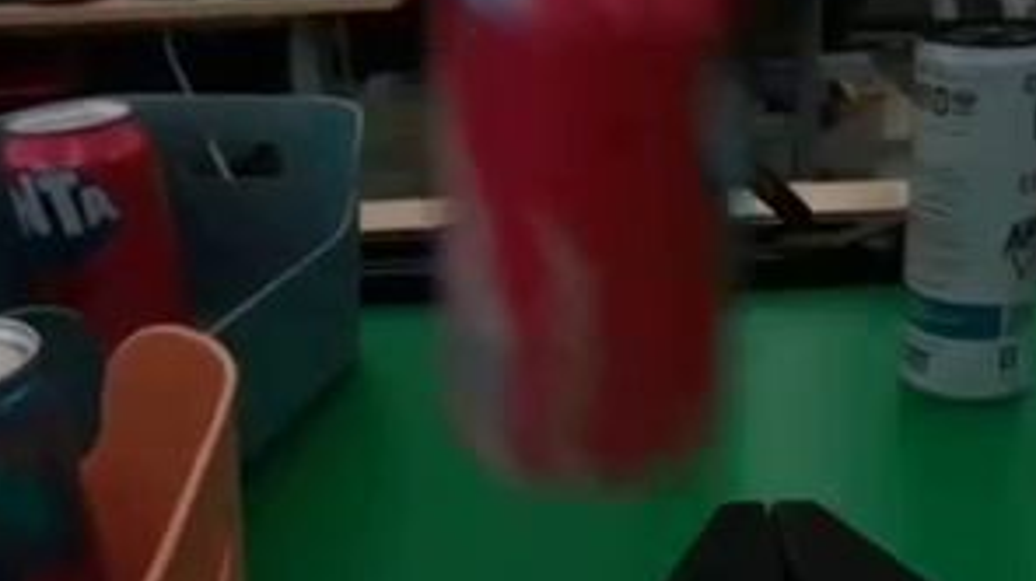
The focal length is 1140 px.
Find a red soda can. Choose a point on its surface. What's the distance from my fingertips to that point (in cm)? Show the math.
Where the fingertips would meet: pixel (757, 558), depth ≈ 11.0 cm
Red soda can: pixel (78, 159), depth ≈ 47.4 cm
Forward = object depth − fingertip depth = 47.4 − 11.0 = 36.4 cm
Right of the fingertips ≈ -25.1 cm
Down from the fingertips ≈ -10.3 cm
Distance = √(forward² + right² + down²) = √(36.4² + (-25.1)² + (-10.3)²) = 45.4 cm
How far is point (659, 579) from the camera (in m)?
0.386
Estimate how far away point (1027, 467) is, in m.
0.438
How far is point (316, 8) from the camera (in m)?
2.128
